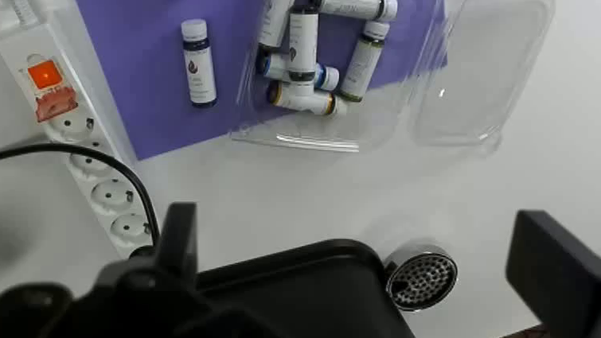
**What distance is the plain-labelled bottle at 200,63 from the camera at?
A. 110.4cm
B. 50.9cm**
B

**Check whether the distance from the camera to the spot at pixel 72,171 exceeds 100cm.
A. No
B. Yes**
A

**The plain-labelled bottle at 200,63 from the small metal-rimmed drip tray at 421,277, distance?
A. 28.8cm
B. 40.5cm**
B

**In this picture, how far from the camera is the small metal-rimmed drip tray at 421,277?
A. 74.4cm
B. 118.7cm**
A

